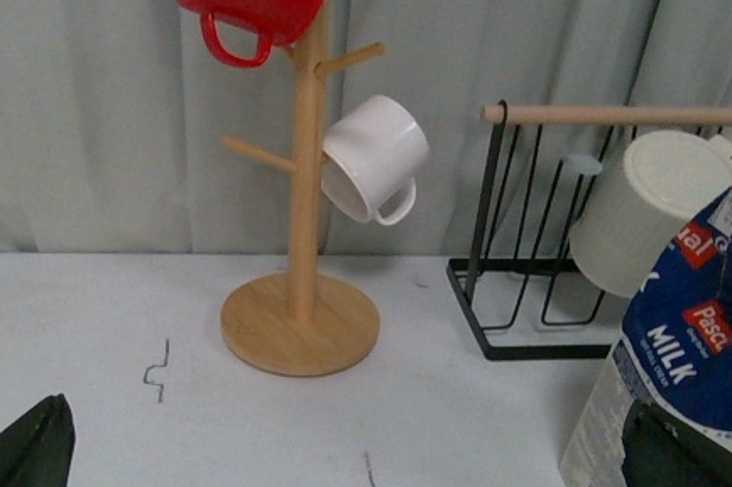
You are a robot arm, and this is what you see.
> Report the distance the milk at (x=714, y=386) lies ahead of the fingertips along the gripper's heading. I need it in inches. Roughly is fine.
~6 inches
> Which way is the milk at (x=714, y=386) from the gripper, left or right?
Right
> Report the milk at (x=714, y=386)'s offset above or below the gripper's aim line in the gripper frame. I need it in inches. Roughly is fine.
Down by 5 inches
